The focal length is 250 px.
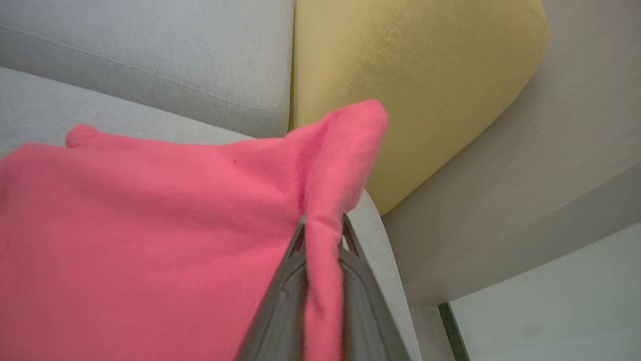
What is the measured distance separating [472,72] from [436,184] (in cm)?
25.9

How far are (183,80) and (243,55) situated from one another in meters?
0.178

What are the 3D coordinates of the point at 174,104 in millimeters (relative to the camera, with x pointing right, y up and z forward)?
(-234, 153, 388)

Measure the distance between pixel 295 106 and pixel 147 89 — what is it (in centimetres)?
29.4

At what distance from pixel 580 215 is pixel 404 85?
1.223 feet

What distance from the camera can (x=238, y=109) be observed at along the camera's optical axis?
0.430m

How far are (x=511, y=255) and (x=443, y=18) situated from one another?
490 millimetres

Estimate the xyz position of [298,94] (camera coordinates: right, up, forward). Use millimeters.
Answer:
(-52, 248, 574)

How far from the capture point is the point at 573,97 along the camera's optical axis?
13.89 inches

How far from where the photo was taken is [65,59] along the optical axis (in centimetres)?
32.9

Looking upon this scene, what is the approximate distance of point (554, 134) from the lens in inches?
14.73

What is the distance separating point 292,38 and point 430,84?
623 mm

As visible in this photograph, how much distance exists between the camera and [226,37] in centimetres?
52.6

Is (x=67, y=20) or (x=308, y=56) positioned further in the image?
(x=308, y=56)

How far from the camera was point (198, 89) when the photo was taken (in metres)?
0.401

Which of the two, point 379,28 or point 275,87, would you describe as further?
point 275,87

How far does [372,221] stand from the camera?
0.405 meters

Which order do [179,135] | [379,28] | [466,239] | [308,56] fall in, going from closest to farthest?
[179,135]
[379,28]
[466,239]
[308,56]

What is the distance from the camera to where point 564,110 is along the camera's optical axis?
1.187ft

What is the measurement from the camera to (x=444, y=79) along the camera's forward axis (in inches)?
14.08

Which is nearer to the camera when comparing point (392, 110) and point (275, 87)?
point (392, 110)

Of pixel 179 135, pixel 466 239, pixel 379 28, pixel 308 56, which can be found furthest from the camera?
pixel 308 56

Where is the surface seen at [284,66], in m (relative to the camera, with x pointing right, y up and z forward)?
(-0.092, 0.338, 0.621)
